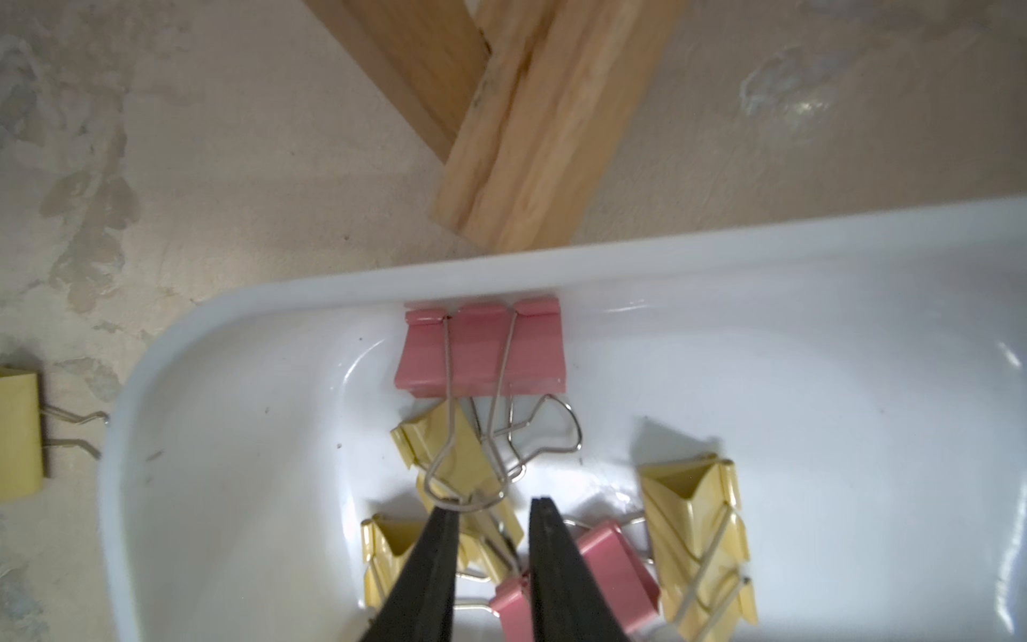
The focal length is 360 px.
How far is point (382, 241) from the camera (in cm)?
12.3
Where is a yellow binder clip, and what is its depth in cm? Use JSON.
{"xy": [690, 491], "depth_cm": 10.7}
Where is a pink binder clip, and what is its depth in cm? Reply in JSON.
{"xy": [479, 326], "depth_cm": 10.4}
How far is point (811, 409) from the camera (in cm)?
10.9
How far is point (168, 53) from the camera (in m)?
0.13
